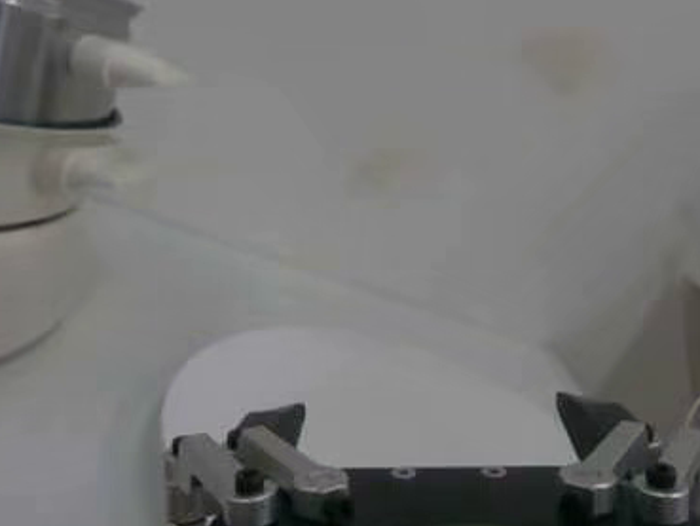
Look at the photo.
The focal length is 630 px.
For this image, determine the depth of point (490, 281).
75.3 centimeters.
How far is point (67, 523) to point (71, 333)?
18.2 centimeters.
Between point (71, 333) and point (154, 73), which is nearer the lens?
Point (154, 73).
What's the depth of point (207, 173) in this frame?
72.1 centimeters.
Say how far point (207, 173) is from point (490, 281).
35.5 centimeters.
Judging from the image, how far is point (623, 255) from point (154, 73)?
60.6 centimeters.
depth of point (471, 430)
48.2 centimeters.
